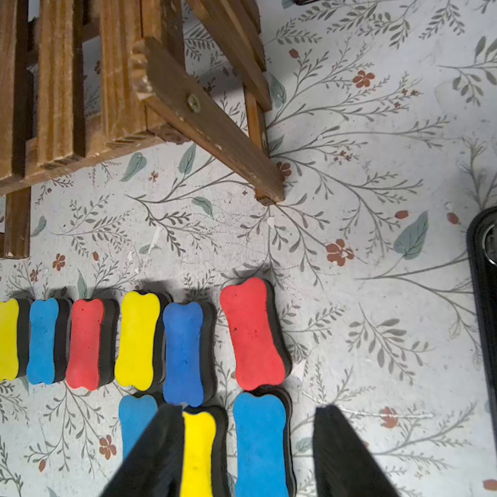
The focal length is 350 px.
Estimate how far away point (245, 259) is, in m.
0.287
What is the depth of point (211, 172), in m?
0.313
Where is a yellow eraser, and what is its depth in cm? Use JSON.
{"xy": [141, 335], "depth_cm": 28.7}
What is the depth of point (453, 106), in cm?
24.7
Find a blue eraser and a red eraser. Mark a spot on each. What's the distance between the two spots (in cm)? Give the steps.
Blue eraser: pixel (261, 414), depth: about 24.2 cm
Red eraser: pixel (247, 301), depth: about 25.7 cm
Offset across the image: about 7.2 cm
Depth offset = 25.7 - 24.2 = 1.5 cm
Straight-line distance = sqrt(offset across the image^2 + depth offset^2) = sqrt(7.2^2 + 1.5^2) = 7.4 cm
